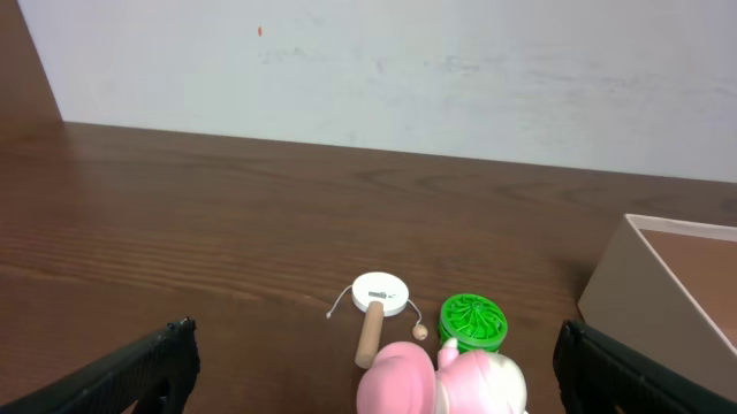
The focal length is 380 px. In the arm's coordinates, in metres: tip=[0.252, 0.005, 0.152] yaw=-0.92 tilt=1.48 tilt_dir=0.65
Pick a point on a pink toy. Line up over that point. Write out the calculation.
Pink toy: at (443, 380)
Going straight down, the gripper lands: below the picture
Gap right in the picture ≈ 0.056 m
Gap up in the picture ≈ 0.079 m
Picture right, in the arm's axes = (cos(yaw), sin(yaw)) = (cos(-0.92), sin(-0.92)) = (0.606, -0.796)
Picture up, in the arm's axes = (-sin(yaw), cos(yaw)) = (0.796, 0.606)
Move = gap right * picture right + gap up * picture up = 0.056 * (0.606, -0.796) + 0.079 * (0.796, 0.606) = (0.097, 0.003) m
New position = tip + move = (0.252, 0.005) + (0.097, 0.003) = (0.349, 0.008) m
Distance to move = sqrt(0.097^2 + 0.003^2) = 0.097 m
Lined up already (within 0.02 m)? 0.097 >= 0.02, so no
